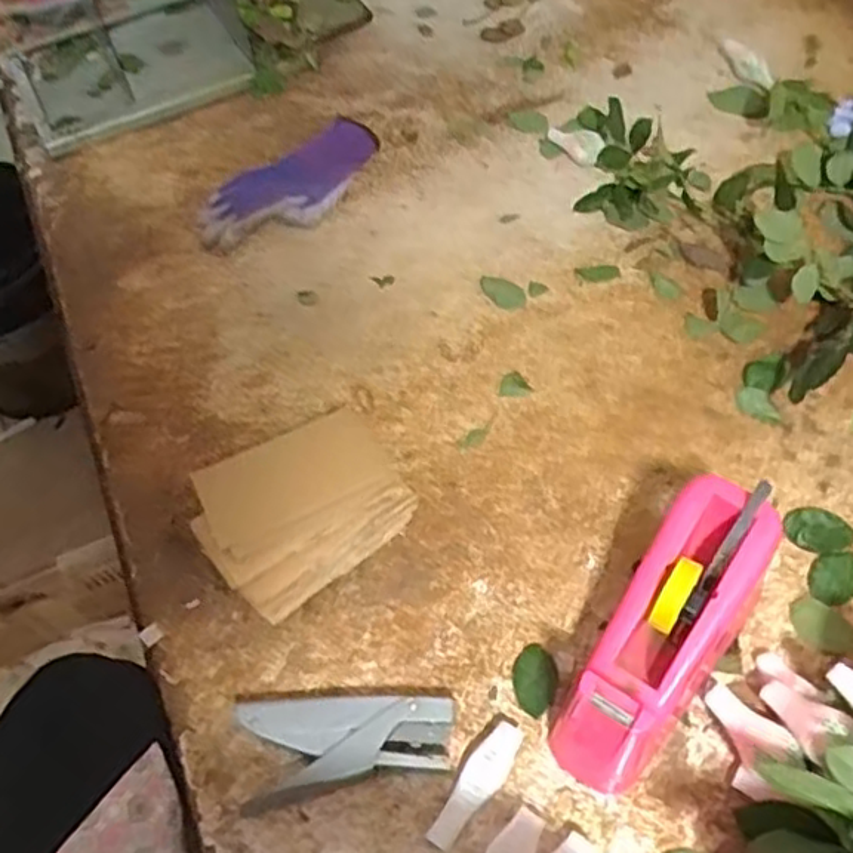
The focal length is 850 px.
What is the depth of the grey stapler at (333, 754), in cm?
57.6
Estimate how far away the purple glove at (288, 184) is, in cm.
90.0
